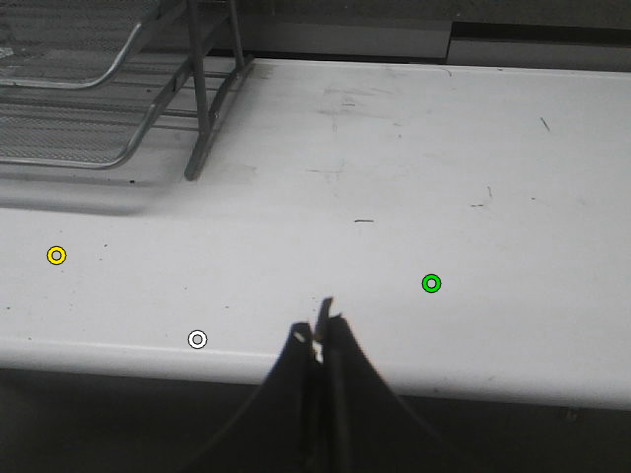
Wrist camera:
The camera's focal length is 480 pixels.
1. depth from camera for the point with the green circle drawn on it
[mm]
330 millimeters
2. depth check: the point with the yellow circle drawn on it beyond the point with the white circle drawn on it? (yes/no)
Yes
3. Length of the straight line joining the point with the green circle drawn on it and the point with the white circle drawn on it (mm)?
157 millimeters
